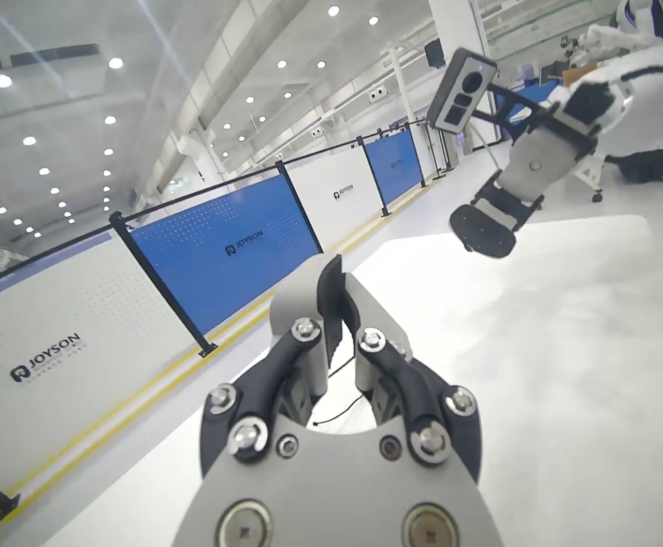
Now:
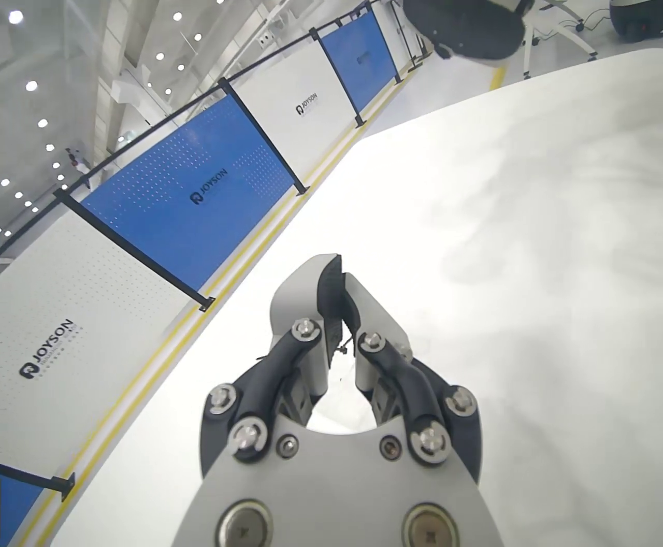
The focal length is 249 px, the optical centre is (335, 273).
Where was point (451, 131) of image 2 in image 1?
[467, 252]
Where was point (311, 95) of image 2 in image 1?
[348, 185]
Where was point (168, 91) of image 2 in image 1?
[225, 154]
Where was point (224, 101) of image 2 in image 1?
[276, 177]
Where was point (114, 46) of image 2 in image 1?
[191, 109]
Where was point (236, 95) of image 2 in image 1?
[287, 174]
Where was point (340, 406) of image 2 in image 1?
hidden
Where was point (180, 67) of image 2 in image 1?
[241, 138]
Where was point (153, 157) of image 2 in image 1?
[204, 209]
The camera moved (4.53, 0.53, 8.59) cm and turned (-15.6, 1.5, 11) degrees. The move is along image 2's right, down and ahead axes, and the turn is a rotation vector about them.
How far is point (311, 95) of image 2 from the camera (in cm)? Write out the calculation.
Match in image 1: (348, 185)
Lens distortion: small
Without the rotation = (348, 185) rotated by (15.6, -1.5, -11) degrees = (316, 98)
Disparity in x = 316 − 311 = 5 px, too small to triangulate
Depth by eye ≈ 258.4 cm
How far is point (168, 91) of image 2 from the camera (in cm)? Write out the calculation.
Match in image 1: (225, 154)
Lens distortion: too large to triangulate
Depth by eye ≈ 393.0 cm
